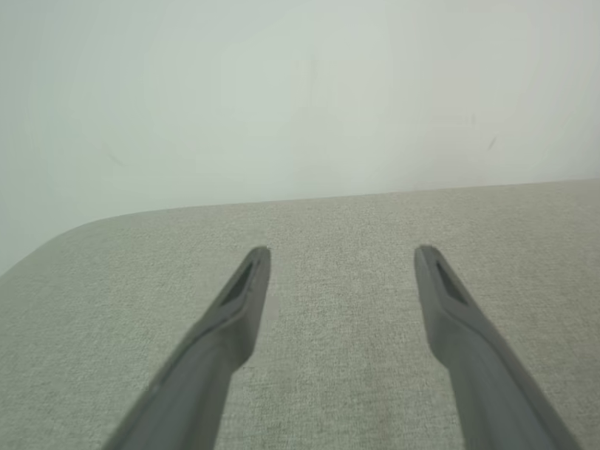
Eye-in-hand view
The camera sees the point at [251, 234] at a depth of 35.6 centimeters.
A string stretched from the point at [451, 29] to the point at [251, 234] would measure 40.2 centimeters.
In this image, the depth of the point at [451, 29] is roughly 48.9 centimeters.
